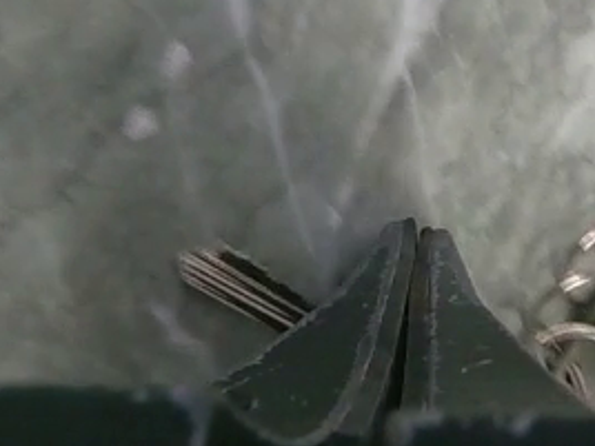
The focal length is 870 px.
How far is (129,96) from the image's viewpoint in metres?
0.130

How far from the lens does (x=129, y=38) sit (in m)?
0.129

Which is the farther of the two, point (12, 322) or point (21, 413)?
point (12, 322)

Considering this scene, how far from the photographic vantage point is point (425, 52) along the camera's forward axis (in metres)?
0.148

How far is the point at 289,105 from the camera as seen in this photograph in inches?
5.54

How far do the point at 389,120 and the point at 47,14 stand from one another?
0.056m

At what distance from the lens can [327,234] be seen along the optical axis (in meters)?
0.148

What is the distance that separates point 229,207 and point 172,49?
0.026m

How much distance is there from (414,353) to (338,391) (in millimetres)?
14

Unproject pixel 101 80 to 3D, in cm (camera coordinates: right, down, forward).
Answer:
(-2.7, -2.0, 12.9)

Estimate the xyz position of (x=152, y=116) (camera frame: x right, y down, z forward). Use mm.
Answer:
(-21, -16, 132)

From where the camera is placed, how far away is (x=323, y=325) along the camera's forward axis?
100 mm

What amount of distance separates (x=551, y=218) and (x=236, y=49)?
0.237 feet

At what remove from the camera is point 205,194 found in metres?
0.138

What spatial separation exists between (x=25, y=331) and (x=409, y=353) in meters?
0.063

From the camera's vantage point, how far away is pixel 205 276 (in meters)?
0.141

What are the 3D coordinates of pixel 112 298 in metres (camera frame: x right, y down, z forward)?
(-0.027, 0.011, 0.136)

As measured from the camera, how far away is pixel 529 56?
0.158m

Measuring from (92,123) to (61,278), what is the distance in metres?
0.023
